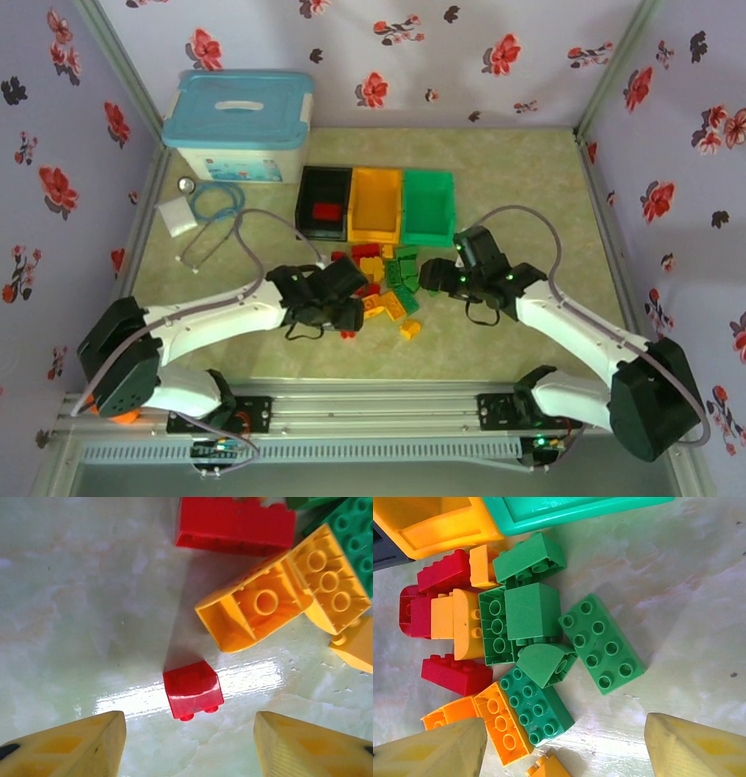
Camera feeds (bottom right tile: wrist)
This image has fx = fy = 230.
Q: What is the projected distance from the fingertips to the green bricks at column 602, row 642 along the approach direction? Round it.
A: approximately 7 cm
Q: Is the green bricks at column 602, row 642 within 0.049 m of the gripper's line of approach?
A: yep
